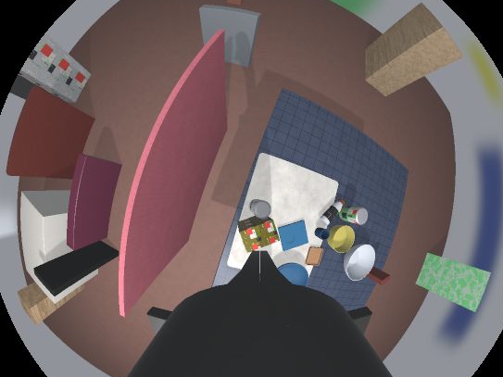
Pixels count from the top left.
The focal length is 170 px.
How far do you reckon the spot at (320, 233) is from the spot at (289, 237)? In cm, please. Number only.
12
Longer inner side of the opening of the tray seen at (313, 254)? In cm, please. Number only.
7
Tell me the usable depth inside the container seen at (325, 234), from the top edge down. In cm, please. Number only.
5
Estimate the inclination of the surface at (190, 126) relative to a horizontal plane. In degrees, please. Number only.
90
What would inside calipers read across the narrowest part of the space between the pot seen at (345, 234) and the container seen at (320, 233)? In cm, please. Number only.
2
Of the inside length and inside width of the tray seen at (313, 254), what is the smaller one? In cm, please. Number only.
6
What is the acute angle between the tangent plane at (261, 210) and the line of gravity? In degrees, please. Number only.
89
